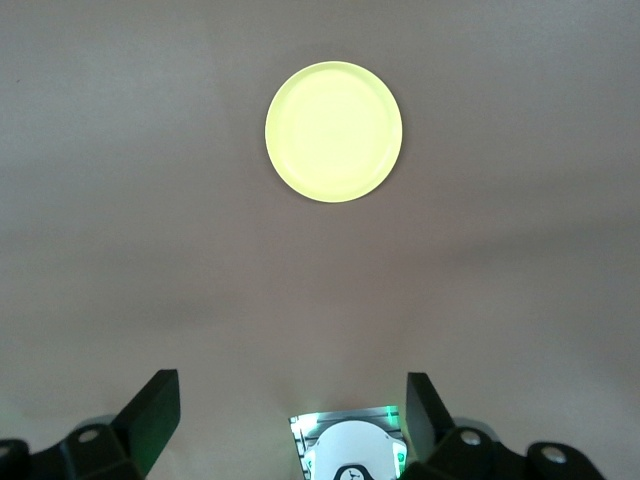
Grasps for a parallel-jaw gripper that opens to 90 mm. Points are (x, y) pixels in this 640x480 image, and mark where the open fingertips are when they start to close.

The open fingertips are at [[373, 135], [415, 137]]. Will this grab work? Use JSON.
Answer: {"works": true}

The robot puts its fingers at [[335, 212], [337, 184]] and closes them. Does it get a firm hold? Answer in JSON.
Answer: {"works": true}

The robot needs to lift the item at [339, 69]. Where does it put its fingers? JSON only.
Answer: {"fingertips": [[272, 174], [294, 157]]}

